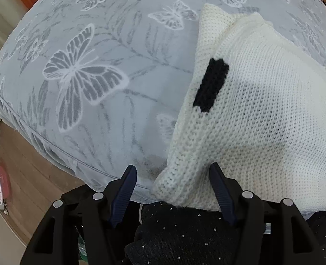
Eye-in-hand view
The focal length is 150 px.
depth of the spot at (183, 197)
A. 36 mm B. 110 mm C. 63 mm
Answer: B
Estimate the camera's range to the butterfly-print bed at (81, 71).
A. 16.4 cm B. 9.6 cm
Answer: A
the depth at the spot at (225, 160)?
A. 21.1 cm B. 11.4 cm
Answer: B
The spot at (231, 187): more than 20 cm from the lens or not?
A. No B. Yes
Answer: A
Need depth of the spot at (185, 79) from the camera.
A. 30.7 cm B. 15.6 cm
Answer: B
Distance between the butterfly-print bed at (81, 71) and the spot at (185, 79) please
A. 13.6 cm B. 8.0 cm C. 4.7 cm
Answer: A
